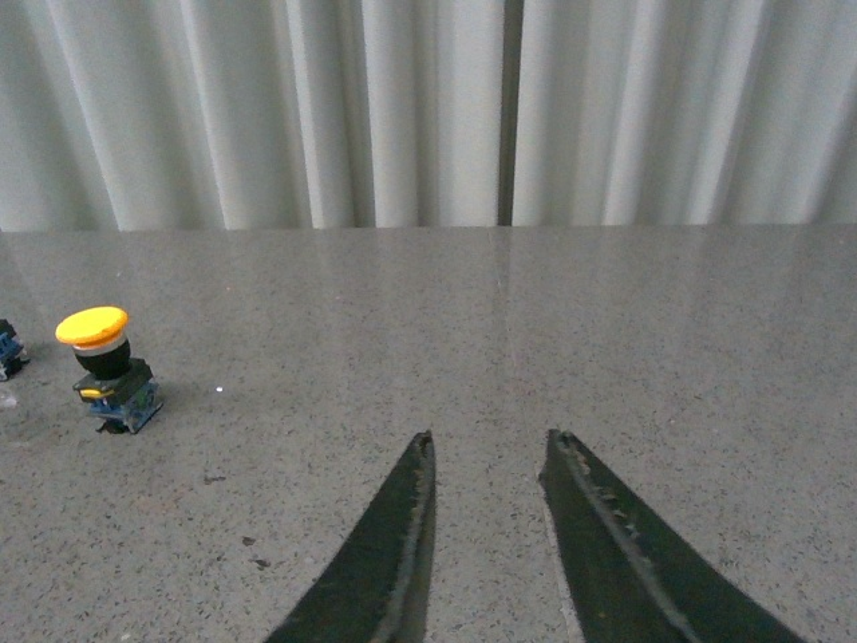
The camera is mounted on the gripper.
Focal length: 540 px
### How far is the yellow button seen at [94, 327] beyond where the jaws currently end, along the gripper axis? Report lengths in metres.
About 0.197 metres.

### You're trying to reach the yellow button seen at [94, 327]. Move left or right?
It's left for the yellow button seen at [94, 327].

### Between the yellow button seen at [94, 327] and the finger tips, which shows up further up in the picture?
The yellow button seen at [94, 327] is further up in the picture.

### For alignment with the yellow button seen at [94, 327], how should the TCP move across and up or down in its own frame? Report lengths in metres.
Move the gripper 0.208 metres left and 0.088 metres down.

